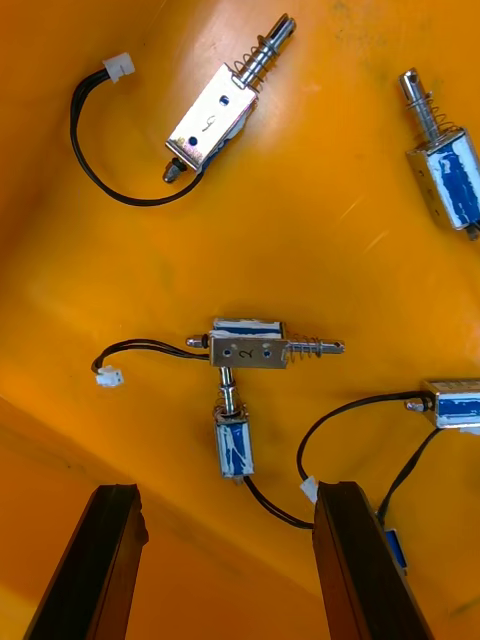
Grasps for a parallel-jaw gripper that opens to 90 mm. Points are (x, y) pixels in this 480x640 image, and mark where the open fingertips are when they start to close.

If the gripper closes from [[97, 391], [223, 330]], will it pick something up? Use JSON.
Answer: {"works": false, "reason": "finger_hits_object"}

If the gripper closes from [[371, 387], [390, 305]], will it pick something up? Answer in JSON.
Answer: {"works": false, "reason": "misses"}

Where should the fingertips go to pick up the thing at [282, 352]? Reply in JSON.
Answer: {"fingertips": [[269, 378], [281, 295]]}

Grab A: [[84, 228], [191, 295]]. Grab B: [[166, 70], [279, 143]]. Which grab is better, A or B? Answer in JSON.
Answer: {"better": "B", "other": "misses"}

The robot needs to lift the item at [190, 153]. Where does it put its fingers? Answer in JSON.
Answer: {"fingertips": [[154, 107], [238, 186]]}

